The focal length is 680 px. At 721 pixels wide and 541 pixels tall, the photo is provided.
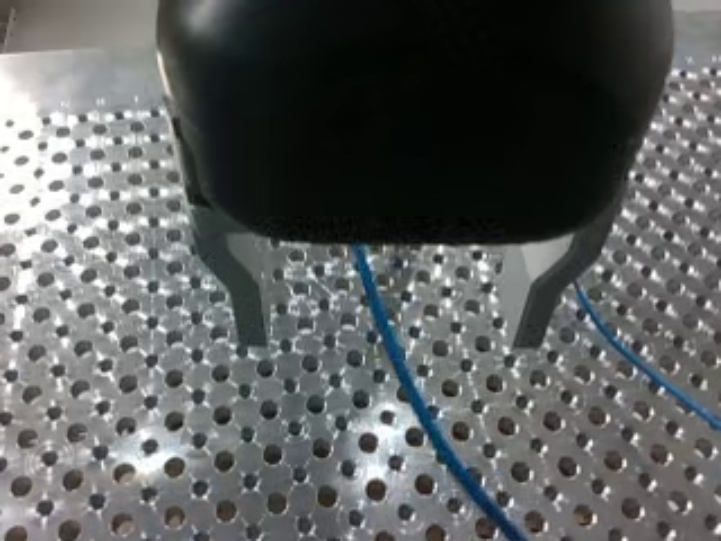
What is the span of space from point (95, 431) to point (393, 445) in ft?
0.406

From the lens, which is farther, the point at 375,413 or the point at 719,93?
the point at 719,93

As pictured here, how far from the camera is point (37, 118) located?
0.383m

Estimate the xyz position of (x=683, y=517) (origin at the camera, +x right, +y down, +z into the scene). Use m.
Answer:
(0.128, 0.098, 0.273)

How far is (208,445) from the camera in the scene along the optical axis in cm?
28.0

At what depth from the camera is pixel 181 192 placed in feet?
1.174

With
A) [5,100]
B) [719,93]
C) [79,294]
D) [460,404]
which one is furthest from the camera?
[719,93]

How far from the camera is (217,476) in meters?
0.273

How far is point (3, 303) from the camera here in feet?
1.029

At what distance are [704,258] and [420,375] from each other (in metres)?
0.159

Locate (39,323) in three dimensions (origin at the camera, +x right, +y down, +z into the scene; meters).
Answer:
(-0.146, 0.024, 0.308)

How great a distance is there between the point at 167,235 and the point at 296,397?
111 mm

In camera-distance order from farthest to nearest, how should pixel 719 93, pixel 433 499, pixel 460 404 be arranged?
pixel 719 93 > pixel 460 404 > pixel 433 499

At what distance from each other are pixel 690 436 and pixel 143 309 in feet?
0.811

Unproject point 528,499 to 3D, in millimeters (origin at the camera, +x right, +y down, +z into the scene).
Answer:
(67, 92, 275)

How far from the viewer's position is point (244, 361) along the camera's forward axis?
303 mm

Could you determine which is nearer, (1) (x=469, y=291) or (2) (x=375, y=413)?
(2) (x=375, y=413)

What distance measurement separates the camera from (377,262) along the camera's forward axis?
1.109 ft

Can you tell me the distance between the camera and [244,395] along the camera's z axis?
0.972 feet

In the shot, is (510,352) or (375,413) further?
(510,352)

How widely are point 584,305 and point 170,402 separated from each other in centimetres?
19.3

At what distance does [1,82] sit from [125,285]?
6.75 inches

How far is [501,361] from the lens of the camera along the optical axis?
309mm
